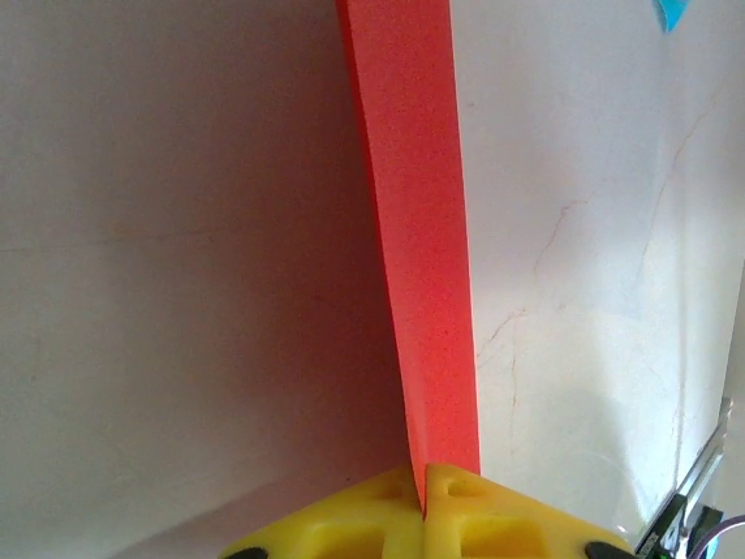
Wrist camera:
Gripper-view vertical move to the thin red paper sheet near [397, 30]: Up.
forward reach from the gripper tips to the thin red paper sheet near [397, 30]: 6 centimeters.
